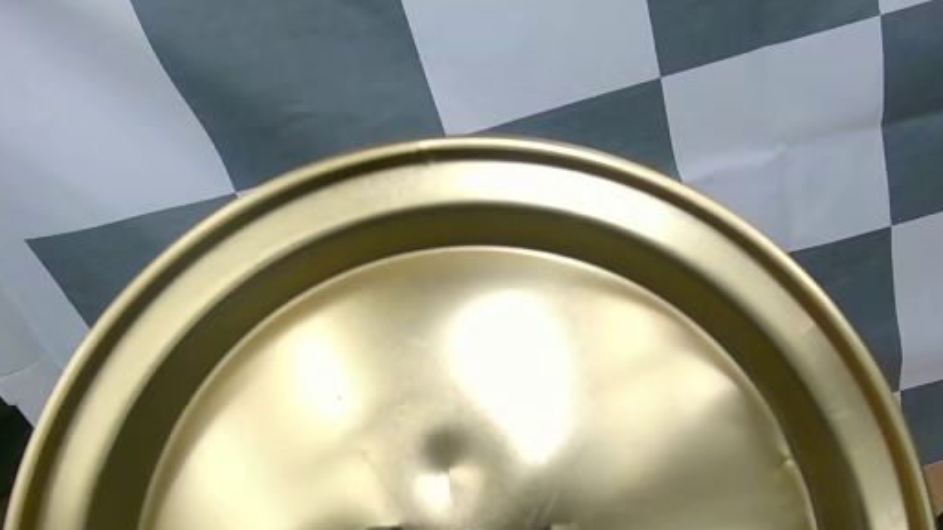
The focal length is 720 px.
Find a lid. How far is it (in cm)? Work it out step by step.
Pixel: (437, 338)
Opposite edges: (50, 405), (924, 494)
Apparent size = √((924 − 50)² + (494 − 405)²) = 879 px
True size ≈ 17.0 cm
Distance from the camera = focal length × true size ÷ apparent size = 720 × 17.0 ÷ 879 = 13.9 cm
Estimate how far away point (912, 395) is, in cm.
62.3
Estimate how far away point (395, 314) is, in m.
0.151
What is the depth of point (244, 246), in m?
0.146
